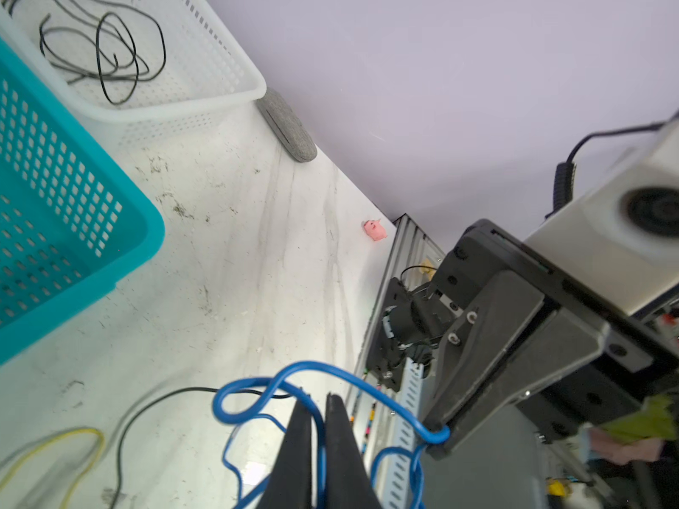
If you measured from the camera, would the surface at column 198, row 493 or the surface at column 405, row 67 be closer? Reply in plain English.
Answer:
Measured from the camera, the closer of the surface at column 198, row 493 and the surface at column 405, row 67 is the surface at column 198, row 493.
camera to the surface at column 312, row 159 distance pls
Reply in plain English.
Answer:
The distance from the camera to the surface at column 312, row 159 is 563 millimeters.
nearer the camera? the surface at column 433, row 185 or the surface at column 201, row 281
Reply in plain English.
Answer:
Of the surface at column 433, row 185 and the surface at column 201, row 281, the lower depth value goes to the surface at column 201, row 281.
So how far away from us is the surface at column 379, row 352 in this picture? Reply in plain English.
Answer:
The camera depth at the surface at column 379, row 352 is 473 millimeters.
